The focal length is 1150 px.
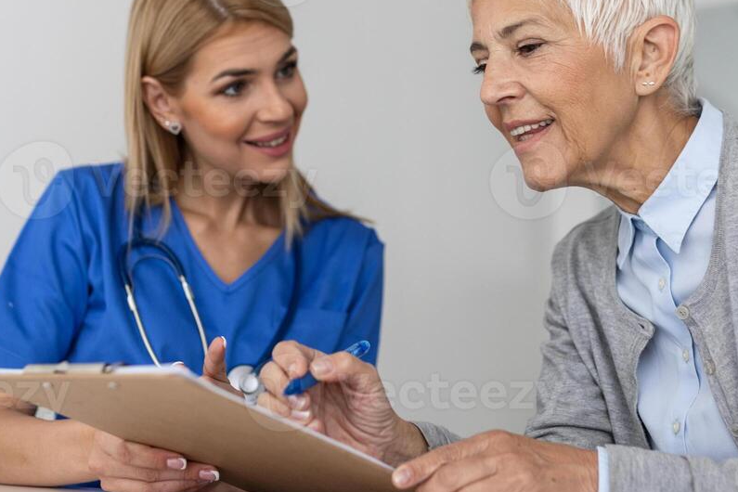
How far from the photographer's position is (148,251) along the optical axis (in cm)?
177

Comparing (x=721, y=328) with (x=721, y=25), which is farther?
(x=721, y=25)

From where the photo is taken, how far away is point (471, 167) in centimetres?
404

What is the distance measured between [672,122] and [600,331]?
10.3 inches

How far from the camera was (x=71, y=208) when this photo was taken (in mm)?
1726

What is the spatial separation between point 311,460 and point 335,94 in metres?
2.46

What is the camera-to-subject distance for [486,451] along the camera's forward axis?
3.21 feet

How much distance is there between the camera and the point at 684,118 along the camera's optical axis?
1373mm

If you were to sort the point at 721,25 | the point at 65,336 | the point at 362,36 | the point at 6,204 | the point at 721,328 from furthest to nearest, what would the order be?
1. the point at 721,25
2. the point at 362,36
3. the point at 6,204
4. the point at 65,336
5. the point at 721,328

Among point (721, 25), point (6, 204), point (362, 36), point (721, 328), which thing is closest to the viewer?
point (721, 328)

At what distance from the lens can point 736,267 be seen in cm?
116

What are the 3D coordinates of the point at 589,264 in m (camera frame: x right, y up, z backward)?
(0.26, -0.02, -1.38)

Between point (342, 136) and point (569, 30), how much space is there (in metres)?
2.06

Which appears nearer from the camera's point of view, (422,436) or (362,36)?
(422,436)

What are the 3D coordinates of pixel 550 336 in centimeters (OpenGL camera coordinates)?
(22, -11, -143)

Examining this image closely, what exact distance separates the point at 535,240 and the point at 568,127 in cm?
316

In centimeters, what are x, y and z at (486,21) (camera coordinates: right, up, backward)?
(14, 27, -136)

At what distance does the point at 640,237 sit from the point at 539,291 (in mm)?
3174

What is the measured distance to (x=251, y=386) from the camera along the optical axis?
1.25 m

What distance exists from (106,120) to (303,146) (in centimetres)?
74

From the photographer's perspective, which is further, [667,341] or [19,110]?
[19,110]

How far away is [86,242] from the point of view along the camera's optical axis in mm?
1724

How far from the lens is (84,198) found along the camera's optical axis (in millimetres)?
1754
